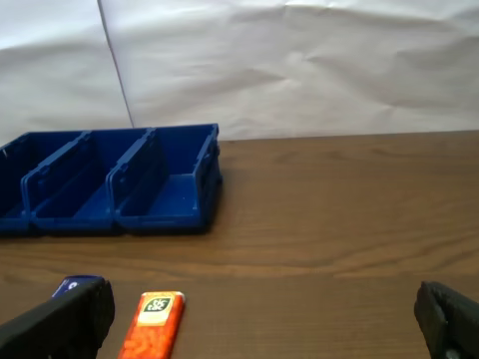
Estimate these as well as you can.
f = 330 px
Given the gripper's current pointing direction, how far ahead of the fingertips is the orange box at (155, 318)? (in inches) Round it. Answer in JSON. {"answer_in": 4}
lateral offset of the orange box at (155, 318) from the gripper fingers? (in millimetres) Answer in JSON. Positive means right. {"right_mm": -95}
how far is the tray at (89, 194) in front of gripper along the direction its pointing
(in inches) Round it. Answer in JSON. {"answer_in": 13}
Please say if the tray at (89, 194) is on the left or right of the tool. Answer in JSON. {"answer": "left"}
